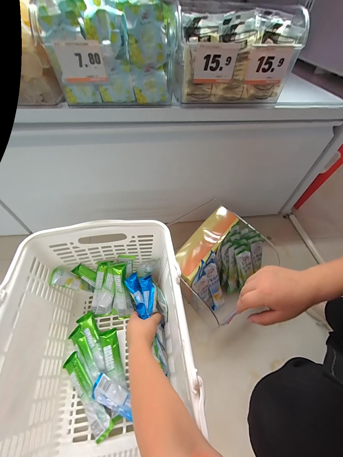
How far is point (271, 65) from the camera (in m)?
0.370
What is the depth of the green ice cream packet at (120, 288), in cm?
48.4
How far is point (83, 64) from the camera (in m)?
0.343
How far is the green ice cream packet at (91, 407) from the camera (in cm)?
38.7
